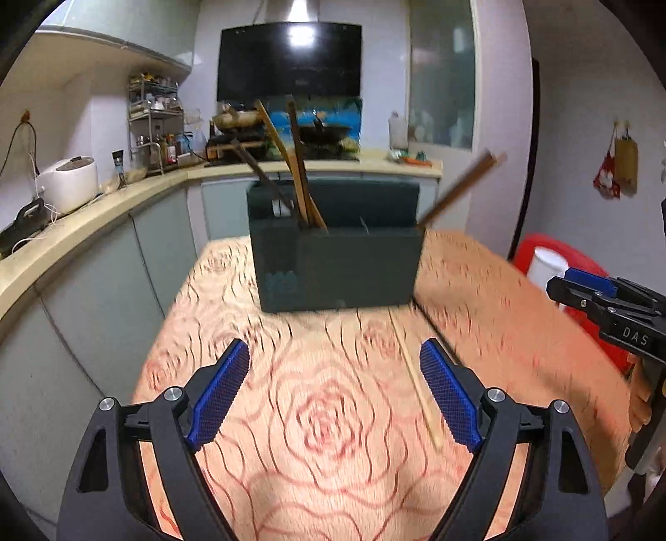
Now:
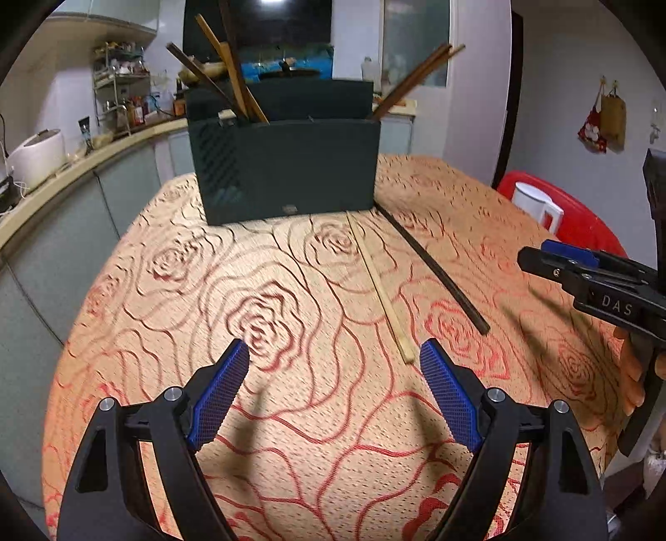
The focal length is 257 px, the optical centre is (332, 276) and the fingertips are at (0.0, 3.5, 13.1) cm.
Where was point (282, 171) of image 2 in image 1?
[336, 274]
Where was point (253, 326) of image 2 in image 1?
[321, 422]
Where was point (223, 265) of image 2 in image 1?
[286, 361]
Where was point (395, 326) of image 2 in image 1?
[430, 422]
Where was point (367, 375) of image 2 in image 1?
[409, 460]
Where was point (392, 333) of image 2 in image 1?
[427, 428]
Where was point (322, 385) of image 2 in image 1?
[377, 468]
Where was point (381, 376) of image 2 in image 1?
[419, 461]
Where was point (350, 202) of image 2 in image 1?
[391, 298]
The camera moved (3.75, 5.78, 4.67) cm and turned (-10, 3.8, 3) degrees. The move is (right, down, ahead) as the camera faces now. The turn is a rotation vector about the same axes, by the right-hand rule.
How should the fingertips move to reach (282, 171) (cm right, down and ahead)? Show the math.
Match in image 1: (336, 274)
Lens distortion: too large to triangulate
Estimated depth ≈ 25.7 cm
Right of the camera ≈ -5.4 cm
Down from the camera ≈ -11.3 cm
Offset = (right, down, depth) - fingertips = (-5.4, -11.3, 25.7) - (0.0, 3.5, 13.1) = (-5.4, -14.8, 12.6) cm
Is that point where the fingertips would close? no
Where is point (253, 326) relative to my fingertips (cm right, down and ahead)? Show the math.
Match in image 1: (321, 422)
Lens distortion: too large to triangulate
Estimated depth ≈ 17.3 cm
Right of the camera ≈ -5.6 cm
Down from the camera ≈ 3.5 cm
Offset = (right, down, depth) - fingertips = (-5.6, 3.5, 17.3) - (0.0, 3.5, 13.1) = (-5.6, 0.0, 4.2) cm
Is that point where the fingertips would close? no
